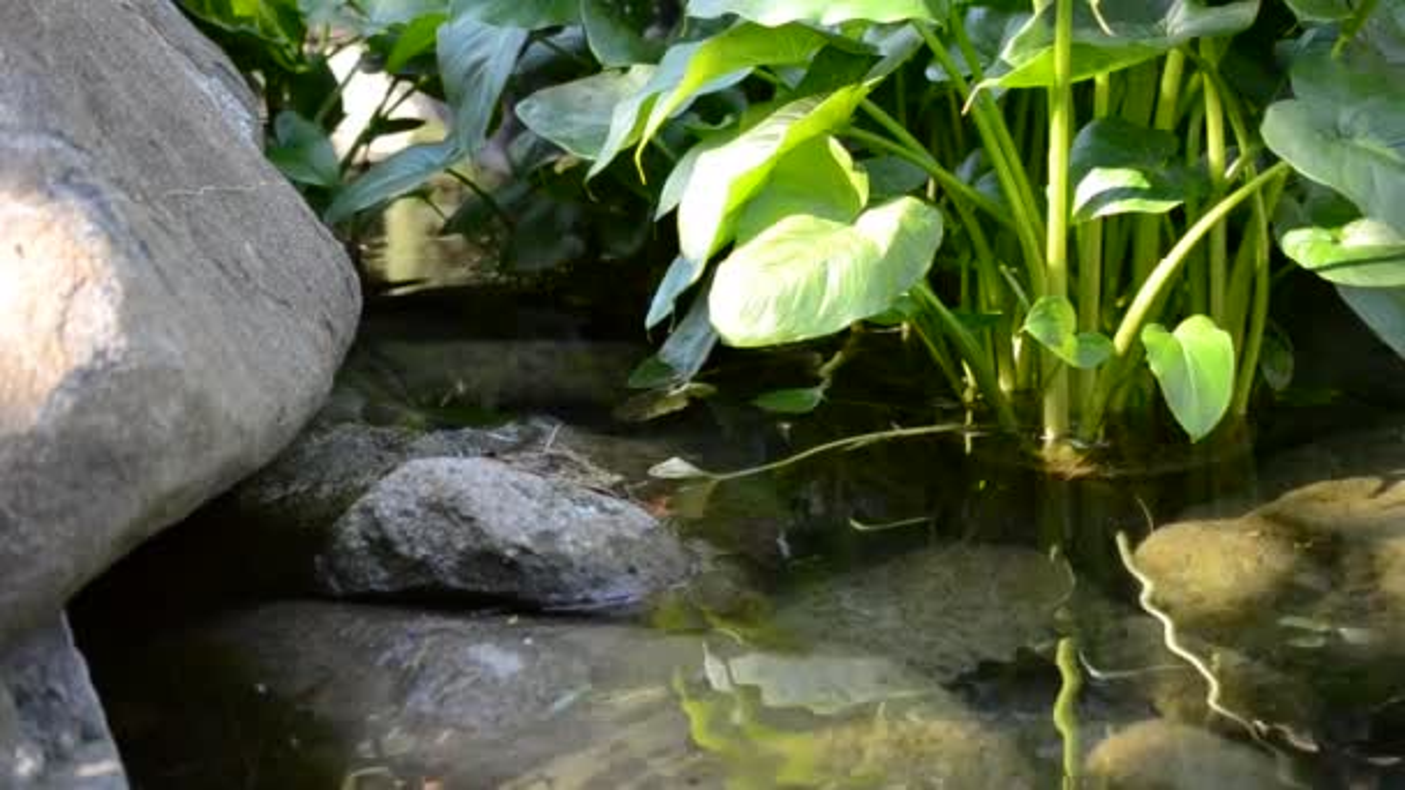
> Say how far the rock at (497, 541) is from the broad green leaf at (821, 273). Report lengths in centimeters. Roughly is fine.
37cm
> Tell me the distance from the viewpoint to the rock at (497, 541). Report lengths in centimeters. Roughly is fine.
213cm
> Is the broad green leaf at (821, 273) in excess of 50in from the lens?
yep
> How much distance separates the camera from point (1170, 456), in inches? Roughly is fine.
95in
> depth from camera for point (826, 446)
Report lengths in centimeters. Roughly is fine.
252cm
